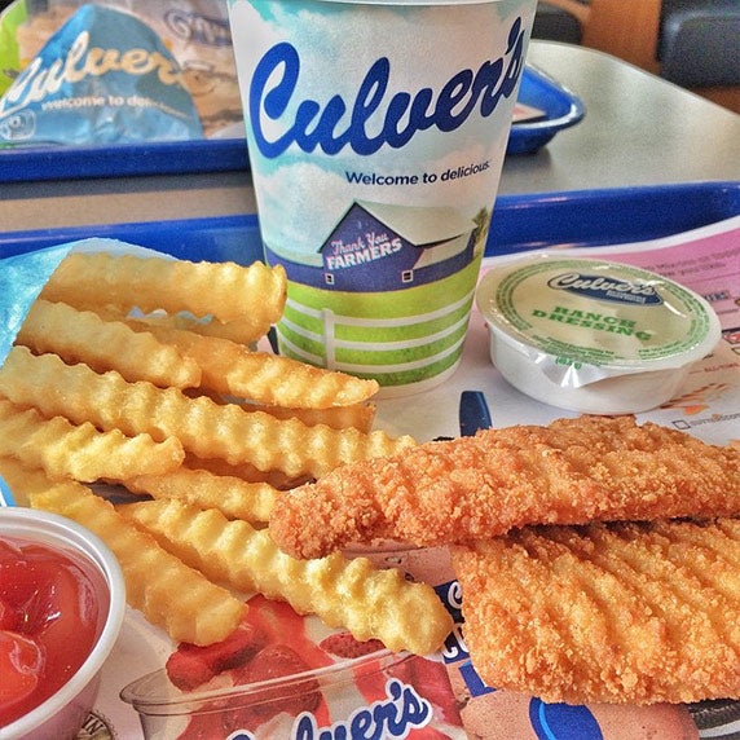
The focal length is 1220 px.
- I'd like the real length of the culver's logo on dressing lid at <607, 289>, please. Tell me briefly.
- 0.034 meters.
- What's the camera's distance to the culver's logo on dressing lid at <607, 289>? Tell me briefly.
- About 0.355 meters.
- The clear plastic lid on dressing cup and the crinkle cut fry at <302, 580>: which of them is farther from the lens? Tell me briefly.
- Farther: the clear plastic lid on dressing cup
